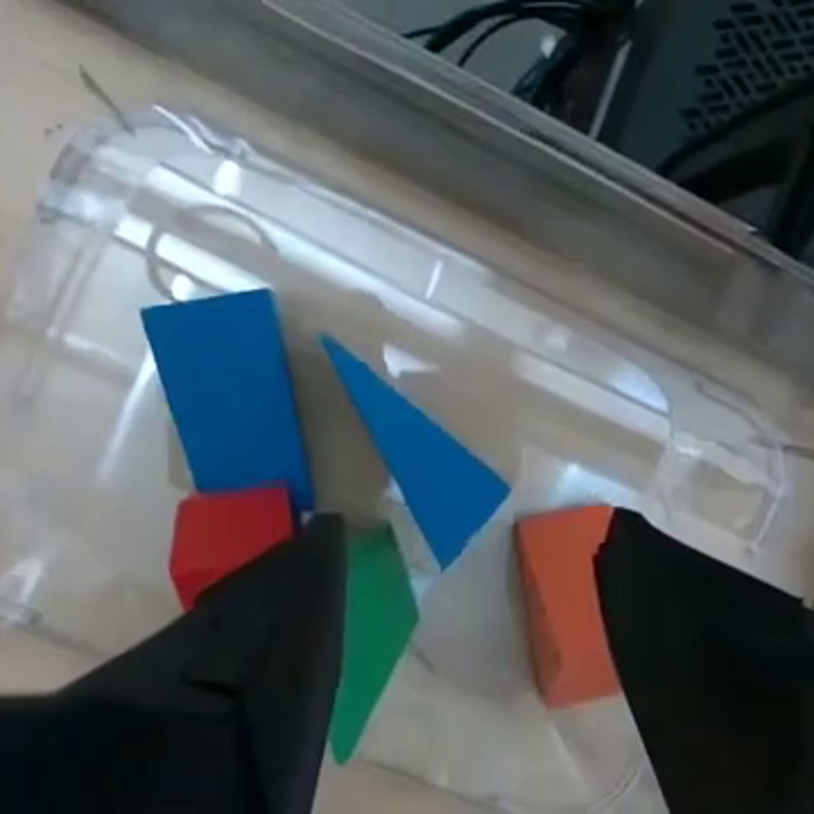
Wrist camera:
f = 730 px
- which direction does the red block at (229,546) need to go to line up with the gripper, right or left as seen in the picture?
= right
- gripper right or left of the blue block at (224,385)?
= right
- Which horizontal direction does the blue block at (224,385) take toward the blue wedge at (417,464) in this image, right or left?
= right
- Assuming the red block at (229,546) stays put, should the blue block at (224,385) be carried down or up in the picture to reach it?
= down
